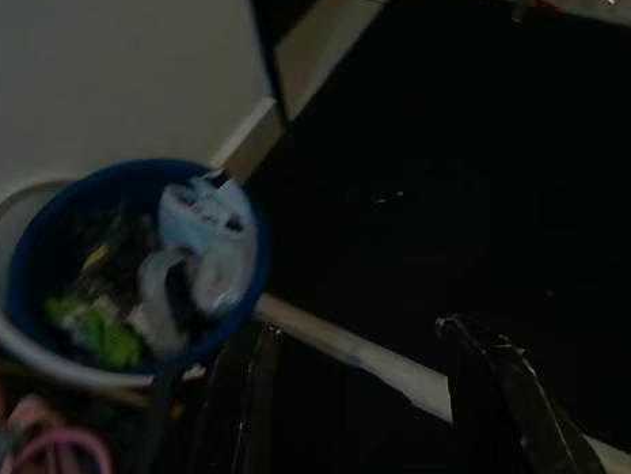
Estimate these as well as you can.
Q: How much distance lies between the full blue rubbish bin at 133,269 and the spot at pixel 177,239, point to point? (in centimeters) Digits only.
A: 6
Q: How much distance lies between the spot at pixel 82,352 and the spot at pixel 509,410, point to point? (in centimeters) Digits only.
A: 58
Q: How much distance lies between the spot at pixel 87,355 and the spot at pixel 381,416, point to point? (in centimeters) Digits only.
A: 42
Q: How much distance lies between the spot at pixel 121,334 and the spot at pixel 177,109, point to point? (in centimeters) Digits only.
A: 38
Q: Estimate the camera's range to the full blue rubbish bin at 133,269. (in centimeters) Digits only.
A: 67
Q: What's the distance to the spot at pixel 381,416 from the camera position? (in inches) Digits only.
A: 31
